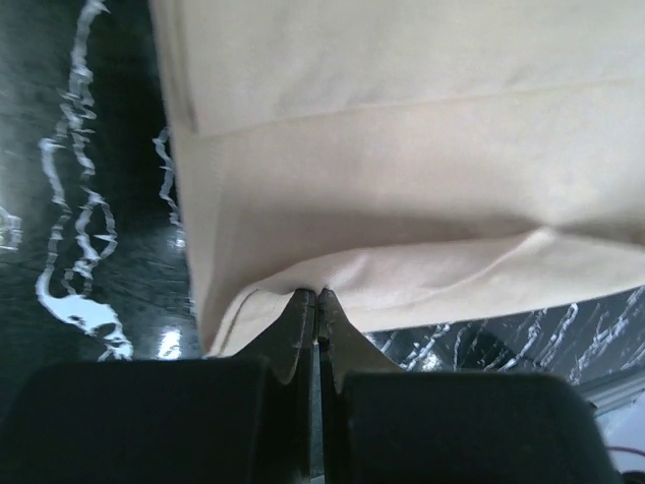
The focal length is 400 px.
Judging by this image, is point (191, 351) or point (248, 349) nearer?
point (248, 349)

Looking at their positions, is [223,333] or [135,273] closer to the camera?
[135,273]

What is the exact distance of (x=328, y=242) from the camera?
7.50 inches

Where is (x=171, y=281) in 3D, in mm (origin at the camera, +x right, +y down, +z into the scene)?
(-64, 17, 167)

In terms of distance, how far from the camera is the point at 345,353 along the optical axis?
8.4cm

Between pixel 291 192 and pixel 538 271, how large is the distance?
184 millimetres

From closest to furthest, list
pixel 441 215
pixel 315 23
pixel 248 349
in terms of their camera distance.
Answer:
pixel 248 349, pixel 315 23, pixel 441 215

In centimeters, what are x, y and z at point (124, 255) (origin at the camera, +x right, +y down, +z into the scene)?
(-7.6, 0.5, 15.3)

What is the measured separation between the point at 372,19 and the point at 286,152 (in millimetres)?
60

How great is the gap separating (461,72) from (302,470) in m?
0.175

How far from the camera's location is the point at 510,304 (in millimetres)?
262

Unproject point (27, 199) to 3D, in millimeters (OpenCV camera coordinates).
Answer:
(-97, -14, 129)

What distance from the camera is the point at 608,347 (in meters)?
0.486

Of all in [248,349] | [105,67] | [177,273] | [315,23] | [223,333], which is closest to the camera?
[248,349]

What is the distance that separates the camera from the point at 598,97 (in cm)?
23.0

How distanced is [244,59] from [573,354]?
0.472 metres

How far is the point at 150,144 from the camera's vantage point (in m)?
0.137

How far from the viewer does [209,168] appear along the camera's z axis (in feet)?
0.494

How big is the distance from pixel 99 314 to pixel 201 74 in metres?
0.103

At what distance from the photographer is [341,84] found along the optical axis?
15.7 centimetres

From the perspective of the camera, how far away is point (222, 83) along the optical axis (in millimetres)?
138

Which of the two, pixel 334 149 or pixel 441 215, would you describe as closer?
pixel 334 149

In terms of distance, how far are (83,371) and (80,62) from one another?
0.118 m
